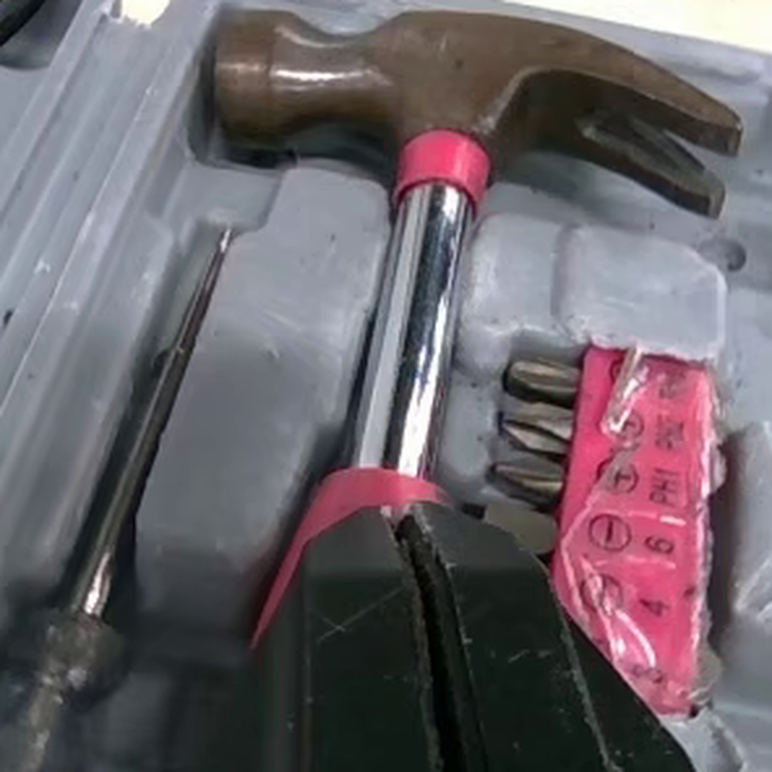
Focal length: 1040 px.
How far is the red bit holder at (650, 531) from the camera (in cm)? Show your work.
Real span: about 1.7 cm
Edges: (558, 526), (707, 535)
Span in pixels = sqrt((707 - 558)^2 + (535 - 526)^2) = 149 px
Distance from the camera = focal length * real span / span in pixels = 1040 * 1.7 / 149 = 11.9 cm
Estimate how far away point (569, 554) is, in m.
0.114
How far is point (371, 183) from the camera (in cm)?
14.5
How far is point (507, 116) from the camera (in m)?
0.144
